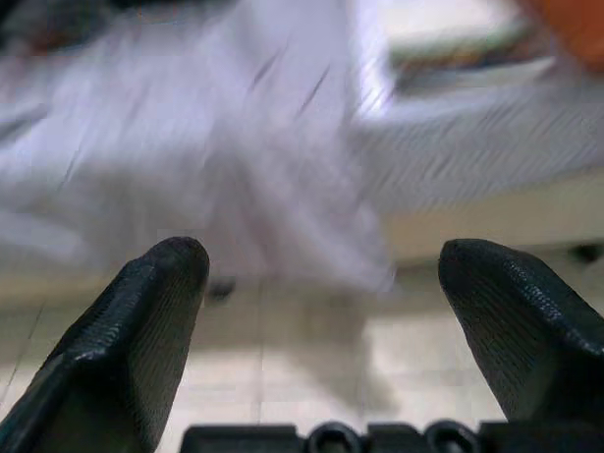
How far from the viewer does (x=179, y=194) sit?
22.48 inches

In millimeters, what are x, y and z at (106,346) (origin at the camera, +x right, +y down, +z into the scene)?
(-29, 18, 59)

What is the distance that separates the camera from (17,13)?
2.700 feet

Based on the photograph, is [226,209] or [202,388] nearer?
[226,209]

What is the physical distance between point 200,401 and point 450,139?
2.120 feet

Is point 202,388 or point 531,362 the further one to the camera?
point 202,388

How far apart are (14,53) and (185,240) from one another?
3.219 feet

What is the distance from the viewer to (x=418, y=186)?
1.982 ft

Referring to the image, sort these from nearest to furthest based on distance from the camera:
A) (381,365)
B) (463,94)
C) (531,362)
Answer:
(531,362)
(463,94)
(381,365)

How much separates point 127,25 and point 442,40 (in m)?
0.637

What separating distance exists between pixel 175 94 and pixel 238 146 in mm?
143

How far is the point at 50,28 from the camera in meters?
0.833

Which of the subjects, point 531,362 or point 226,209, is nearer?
point 531,362

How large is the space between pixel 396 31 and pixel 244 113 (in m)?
0.287

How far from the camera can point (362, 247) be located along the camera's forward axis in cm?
52.3

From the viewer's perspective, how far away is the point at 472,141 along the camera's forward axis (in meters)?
0.556

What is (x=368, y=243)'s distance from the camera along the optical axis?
20.76 inches

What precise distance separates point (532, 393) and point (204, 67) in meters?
0.654

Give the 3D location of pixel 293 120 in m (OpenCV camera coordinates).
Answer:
(-0.012, -0.141, 0.532)

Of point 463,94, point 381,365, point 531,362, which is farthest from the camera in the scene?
point 381,365

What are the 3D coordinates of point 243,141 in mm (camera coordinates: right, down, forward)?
(-80, -115, 540)

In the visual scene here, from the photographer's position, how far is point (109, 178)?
0.568 meters

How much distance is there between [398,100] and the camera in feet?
1.764
